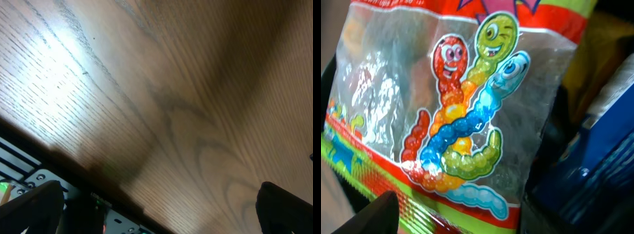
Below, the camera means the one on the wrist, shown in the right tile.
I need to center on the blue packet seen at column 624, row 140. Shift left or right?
Right
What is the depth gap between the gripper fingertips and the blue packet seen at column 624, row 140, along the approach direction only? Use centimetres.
1.6 centimetres
